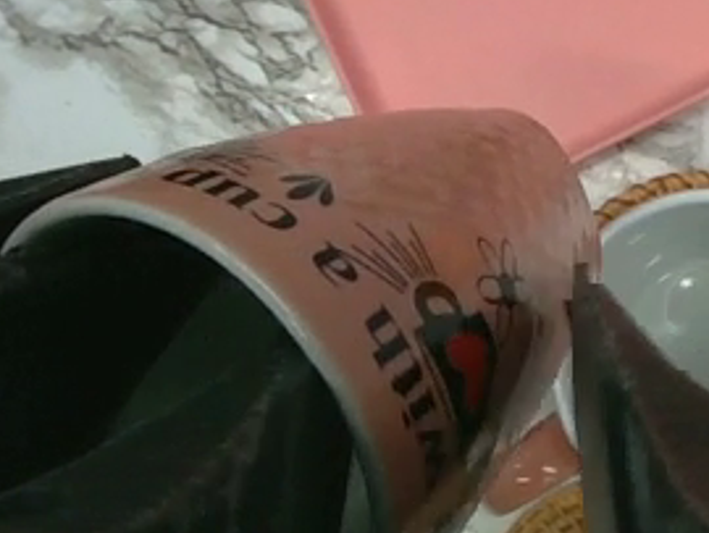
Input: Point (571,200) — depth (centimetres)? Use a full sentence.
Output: Along the camera's viewing axis, point (571,200) is 18.1 centimetres out.
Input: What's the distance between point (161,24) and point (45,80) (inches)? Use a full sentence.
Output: Between point (161,24) and point (45,80), the distance is 2.1 inches.
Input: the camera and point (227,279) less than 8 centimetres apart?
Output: no
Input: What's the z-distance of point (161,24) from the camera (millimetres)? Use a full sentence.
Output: Measured from the camera, point (161,24) is 411 millimetres away.
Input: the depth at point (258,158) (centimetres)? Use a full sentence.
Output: Point (258,158) has a depth from the camera of 13.4 centimetres.
